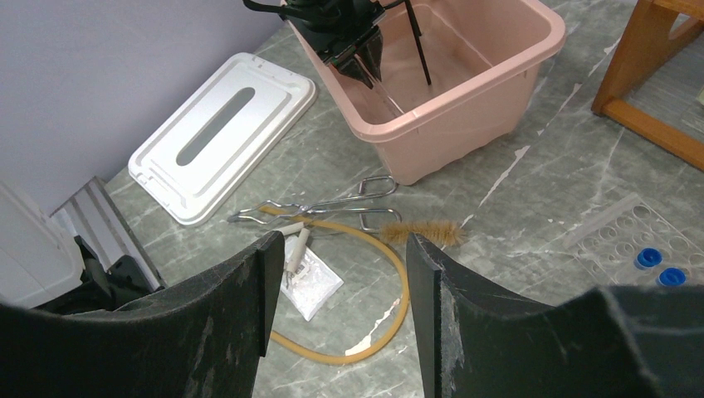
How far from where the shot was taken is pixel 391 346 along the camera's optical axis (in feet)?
1.208

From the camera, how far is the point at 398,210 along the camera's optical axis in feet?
1.437

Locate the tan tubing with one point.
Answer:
(403,277)

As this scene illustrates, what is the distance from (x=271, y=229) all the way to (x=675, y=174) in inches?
18.13

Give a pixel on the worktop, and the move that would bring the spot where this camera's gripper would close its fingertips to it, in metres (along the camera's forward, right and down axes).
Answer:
(531, 208), offset (0.247, 0.197, -0.006)

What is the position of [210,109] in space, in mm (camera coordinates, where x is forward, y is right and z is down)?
(593, -245, -145)

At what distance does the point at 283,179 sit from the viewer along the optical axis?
506 mm

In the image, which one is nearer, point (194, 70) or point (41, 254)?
point (41, 254)

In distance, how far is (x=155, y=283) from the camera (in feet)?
1.556

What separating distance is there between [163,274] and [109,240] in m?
0.127

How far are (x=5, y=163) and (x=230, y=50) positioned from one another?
1.262ft

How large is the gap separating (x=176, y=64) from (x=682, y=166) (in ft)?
2.365

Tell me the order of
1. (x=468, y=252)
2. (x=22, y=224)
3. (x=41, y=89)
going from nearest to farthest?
1. (x=22, y=224)
2. (x=468, y=252)
3. (x=41, y=89)

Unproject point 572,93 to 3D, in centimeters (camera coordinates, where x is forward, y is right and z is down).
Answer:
(45.0, 26.9, -13.1)

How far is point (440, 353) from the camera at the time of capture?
0.093 meters

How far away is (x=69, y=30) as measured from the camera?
48.8cm

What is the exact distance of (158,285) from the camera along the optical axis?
18.61 inches

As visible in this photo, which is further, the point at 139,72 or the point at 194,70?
the point at 194,70

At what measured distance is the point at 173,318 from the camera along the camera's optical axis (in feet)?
0.211
